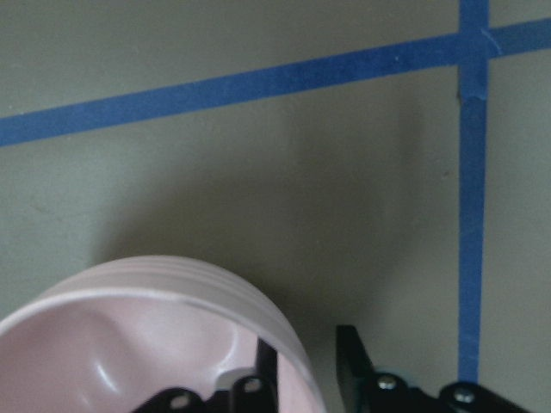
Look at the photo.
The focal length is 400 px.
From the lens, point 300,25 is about 13.3 centimeters away.
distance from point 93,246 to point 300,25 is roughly 11.7 centimeters
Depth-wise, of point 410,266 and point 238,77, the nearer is point 238,77.
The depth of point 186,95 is 14.1 centimeters.
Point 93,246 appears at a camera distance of 16.4 centimeters.
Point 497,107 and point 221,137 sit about 10.0 centimeters from each other.
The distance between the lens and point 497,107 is 14.4 centimeters.
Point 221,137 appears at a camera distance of 14.7 centimeters.
